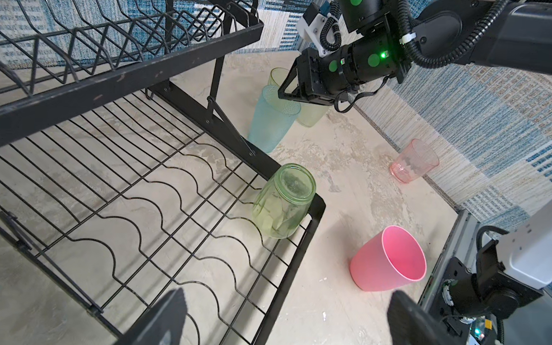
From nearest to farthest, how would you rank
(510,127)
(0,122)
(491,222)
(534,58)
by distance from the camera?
(0,122), (534,58), (510,127), (491,222)

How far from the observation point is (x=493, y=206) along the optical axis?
2.057 feet

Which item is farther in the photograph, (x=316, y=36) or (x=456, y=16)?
(x=316, y=36)

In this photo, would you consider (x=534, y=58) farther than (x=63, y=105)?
Yes

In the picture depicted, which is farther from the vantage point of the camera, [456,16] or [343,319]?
[343,319]

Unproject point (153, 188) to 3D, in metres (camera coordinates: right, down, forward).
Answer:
(-0.179, 0.021, 0.364)

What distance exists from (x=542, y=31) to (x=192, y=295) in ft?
1.514

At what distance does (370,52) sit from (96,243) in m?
0.405

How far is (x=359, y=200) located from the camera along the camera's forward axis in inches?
21.28

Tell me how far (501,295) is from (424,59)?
35.8cm

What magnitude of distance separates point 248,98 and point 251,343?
47.6cm

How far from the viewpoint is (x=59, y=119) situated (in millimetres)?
141

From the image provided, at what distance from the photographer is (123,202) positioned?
338 mm

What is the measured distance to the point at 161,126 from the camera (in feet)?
1.476

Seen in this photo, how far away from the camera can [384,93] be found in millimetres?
734

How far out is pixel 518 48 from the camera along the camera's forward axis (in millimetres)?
229

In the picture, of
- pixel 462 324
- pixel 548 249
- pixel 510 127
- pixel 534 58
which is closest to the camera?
pixel 534 58

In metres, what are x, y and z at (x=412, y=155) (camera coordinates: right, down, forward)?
(0.342, -0.041, 0.588)

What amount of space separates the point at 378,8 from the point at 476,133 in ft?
1.704

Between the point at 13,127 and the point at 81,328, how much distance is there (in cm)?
24.5

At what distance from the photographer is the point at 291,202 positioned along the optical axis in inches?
12.98

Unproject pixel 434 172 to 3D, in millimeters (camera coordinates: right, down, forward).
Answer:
(475, -2, 704)

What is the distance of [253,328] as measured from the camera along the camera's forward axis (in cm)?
31.5
